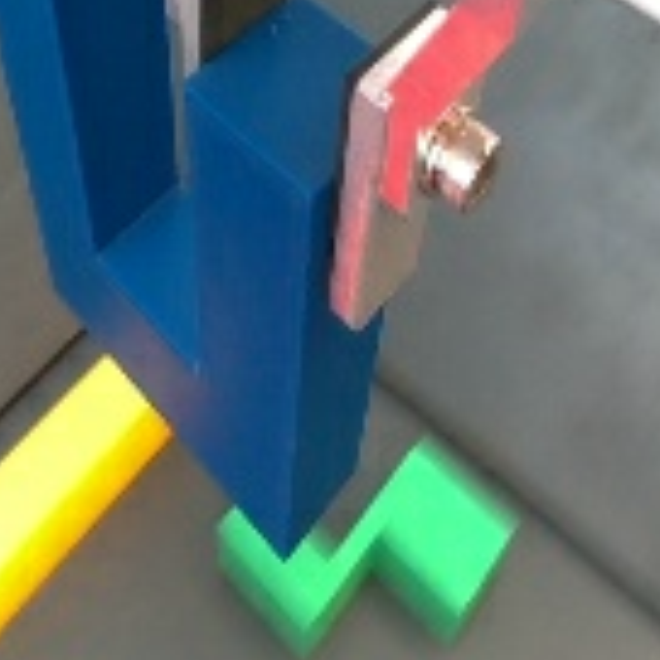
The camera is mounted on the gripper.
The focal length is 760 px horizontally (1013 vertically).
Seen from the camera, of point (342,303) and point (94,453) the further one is point (94,453).
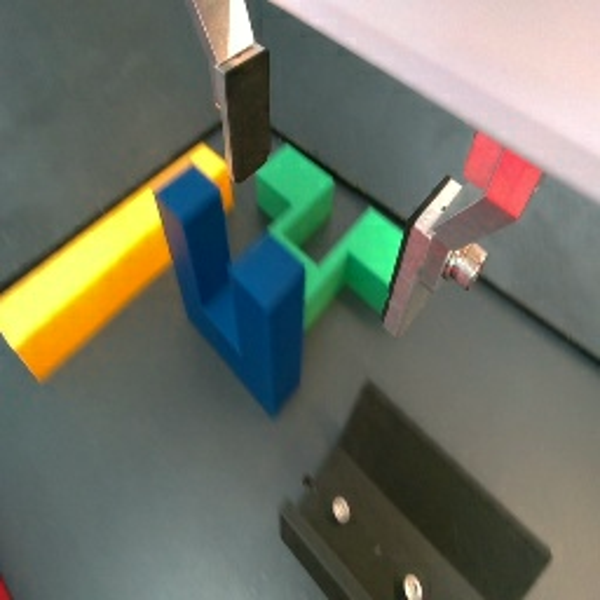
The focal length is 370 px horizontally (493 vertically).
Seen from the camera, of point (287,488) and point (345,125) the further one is point (345,125).
